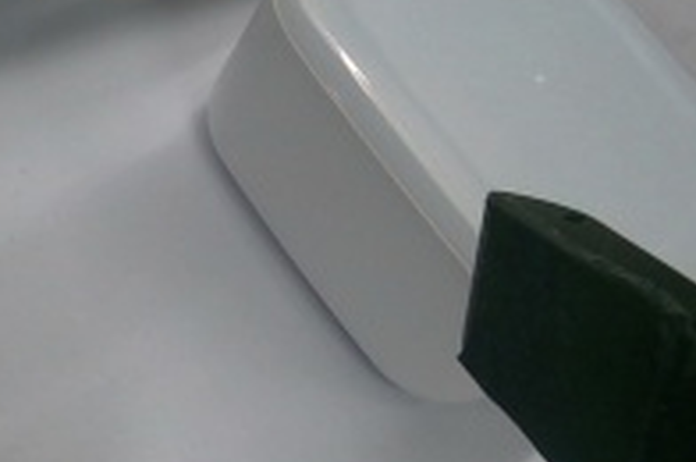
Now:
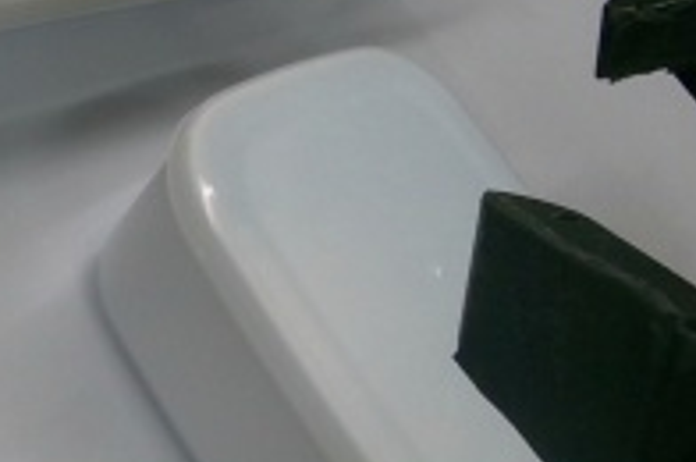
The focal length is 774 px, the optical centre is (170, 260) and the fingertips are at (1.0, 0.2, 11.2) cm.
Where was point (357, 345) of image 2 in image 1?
[466, 136]
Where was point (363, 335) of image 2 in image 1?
[472, 128]
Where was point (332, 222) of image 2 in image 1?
[433, 29]
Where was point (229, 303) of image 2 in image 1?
[336, 103]
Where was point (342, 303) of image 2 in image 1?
[449, 99]
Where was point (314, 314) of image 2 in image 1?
[421, 106]
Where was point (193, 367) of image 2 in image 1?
[304, 185]
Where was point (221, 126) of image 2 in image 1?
out of view
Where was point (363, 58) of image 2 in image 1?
out of view
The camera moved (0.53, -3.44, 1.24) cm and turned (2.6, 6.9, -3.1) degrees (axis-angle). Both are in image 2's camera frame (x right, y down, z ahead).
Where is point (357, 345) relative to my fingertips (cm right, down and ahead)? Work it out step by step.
Same point in image 1: (466, 136)
Lens distortion: small
Without the rotation = (466, 136) rotated by (-2.6, -6.9, 3.1) degrees = (367, 189)
Parallax in y = 189 − 345 = -156 px
Pixels from centre = 189 − 260 = -71 px
Depth = (focal length × move down − pixels from centre × move ahead) / parallax = (774 × (-3.44) − (-71) × 1.24) / (-156) = (-2662.56 − (-88.04)) / (-156) = -2574.52 / (-156) = 16.5 cm
Right of the camera = (x − centre x) × depth / focal length = (357 − 170) × 16.5 / 774 = 4.0 cm
Down from the camera = (y − centre y) × depth / focal length = (345 − 260) × 16.5 / 774 = 1.8 cm
Offset = (right, down, depth) − fingertips = (4.0, 1.8, 16.5) − (1.0, 0.2, 11.2) = (3.0, 1.6, 5.3) cm
Between the fingers? no
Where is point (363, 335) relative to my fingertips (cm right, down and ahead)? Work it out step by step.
Same point in image 1: (472, 128)
Lens distortion: small
Without the rotation = (472, 128) rotated by (-2.6, -6.9, 3.1) degrees = (373, 182)
Parallax in y = 182 − 335 = -153 px
Pixels from centre = 182 − 260 = -78 px
Depth = (focal length × move down − pixels from centre × move ahead) / parallax = (774 × (-3.44) − (-78) × 1.24) / (-153) = (-2662.56 − (-96.72)) / (-153) = -2565.84 / (-153) = 16.8 cm
Right of the camera = (x − centre x) × depth / focal length = (363 − 170) × 16.8 / 774 = 4.2 cm
Down from the camera = (y − centre y) × depth / focal length = (335 − 260) × 16.8 / 774 = 1.6 cm
Offset = (right, down, depth) − fingertips = (4.2, 1.6, 16.8) − (1.0, 0.2, 11.2) = (3.2, 1.4, 5.6) cm
Between the fingers? no
